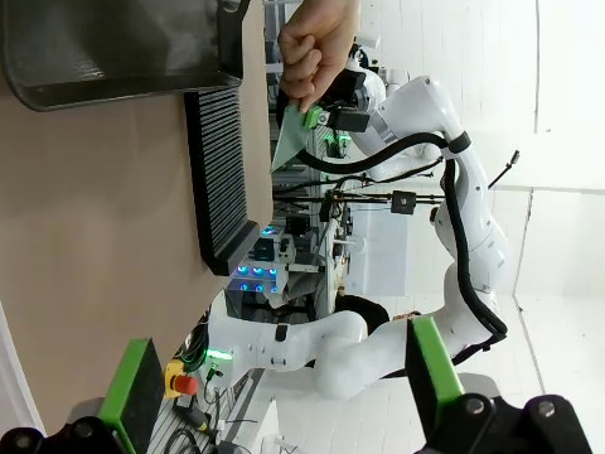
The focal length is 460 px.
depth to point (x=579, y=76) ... 385.8 centimeters
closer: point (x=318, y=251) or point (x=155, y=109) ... point (x=155, y=109)
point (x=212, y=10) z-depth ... 67.1 centimeters
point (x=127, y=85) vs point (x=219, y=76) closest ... point (x=127, y=85)
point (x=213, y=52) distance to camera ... 68.5 centimeters
